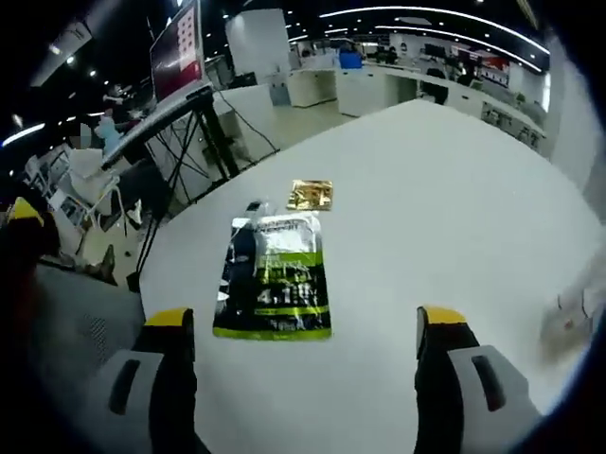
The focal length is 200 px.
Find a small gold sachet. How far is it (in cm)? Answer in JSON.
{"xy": [310, 194], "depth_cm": 29.2}
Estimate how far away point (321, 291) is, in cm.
18.7
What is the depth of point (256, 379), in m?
0.134
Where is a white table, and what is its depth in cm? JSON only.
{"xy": [445, 189], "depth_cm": 26.1}
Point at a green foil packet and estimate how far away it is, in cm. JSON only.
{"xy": [275, 279], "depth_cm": 20.3}
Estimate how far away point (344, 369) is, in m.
0.134
